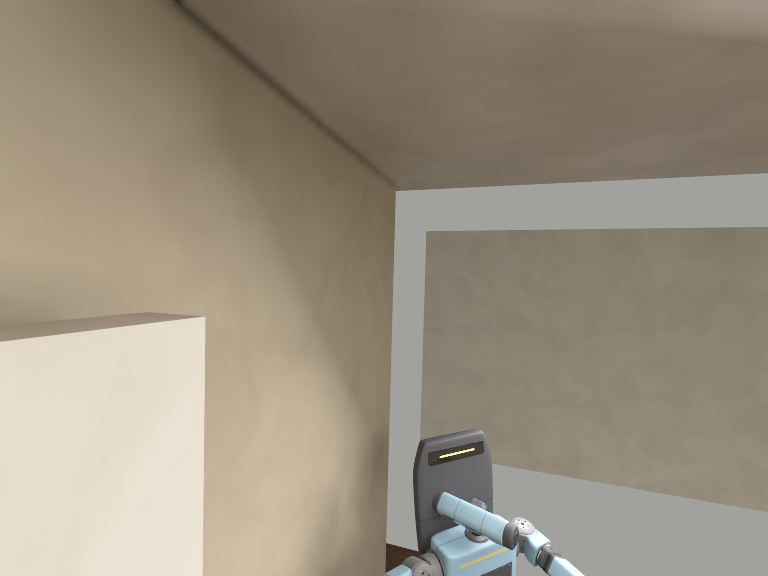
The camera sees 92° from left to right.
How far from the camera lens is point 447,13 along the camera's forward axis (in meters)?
0.864

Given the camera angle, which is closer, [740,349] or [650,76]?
[650,76]

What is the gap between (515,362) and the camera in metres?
4.642

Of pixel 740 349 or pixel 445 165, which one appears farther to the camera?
pixel 740 349

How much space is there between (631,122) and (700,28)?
567 millimetres

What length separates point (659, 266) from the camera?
4143 mm

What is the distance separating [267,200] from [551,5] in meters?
0.913

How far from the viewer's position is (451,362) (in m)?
4.892

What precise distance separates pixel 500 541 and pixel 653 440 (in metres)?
3.910

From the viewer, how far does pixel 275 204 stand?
4.078ft

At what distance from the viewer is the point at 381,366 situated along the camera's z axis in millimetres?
2404

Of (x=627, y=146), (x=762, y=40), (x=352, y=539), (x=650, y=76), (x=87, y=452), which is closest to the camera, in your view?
(x=87, y=452)

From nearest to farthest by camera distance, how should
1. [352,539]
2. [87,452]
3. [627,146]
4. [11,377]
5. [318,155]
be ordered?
[11,377]
[87,452]
[318,155]
[627,146]
[352,539]

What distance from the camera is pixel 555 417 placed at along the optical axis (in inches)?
177.65

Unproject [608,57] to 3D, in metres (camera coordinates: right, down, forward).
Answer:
(0.619, -0.635, 1.016)

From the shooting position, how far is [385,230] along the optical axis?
2.383m

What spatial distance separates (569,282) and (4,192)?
188.13 inches

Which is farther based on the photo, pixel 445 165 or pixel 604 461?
pixel 604 461

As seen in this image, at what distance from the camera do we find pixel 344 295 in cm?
180.7

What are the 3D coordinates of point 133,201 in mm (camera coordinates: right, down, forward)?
(-524, -181, 771)

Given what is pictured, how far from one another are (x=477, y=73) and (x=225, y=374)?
1156mm

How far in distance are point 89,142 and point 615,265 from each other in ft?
15.852

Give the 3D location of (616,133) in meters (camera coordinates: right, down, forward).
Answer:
(0.967, -0.643, 1.534)
